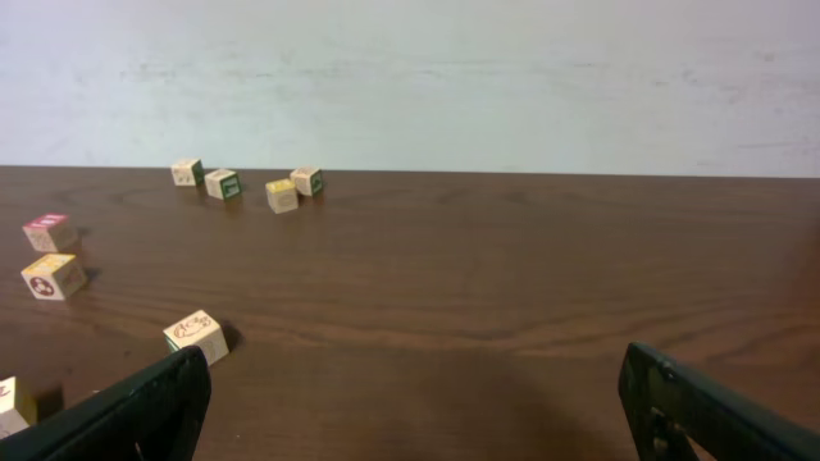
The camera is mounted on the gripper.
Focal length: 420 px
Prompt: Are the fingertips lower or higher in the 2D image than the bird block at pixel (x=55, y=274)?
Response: lower

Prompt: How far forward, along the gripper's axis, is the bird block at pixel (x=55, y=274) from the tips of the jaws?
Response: approximately 23.8 cm

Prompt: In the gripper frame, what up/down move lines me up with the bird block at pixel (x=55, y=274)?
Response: down by 11.6 cm

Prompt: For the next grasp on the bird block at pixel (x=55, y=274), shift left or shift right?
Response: left

